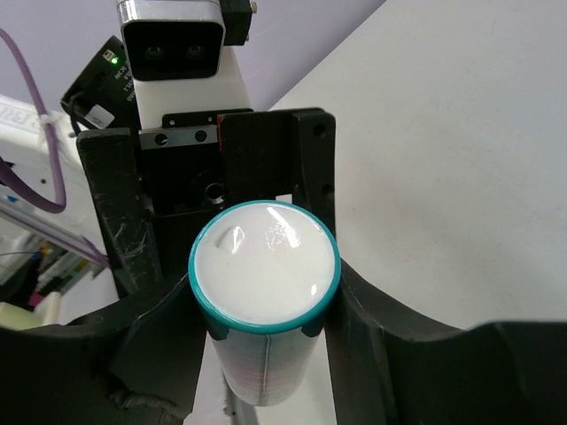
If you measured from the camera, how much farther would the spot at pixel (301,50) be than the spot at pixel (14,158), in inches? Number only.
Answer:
18.5
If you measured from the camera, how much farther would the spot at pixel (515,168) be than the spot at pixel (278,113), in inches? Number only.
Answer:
8.0
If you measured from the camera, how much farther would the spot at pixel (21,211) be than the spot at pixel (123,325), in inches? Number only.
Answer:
25.9
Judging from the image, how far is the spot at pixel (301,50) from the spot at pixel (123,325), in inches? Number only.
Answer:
33.4
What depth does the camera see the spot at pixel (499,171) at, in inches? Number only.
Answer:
15.5
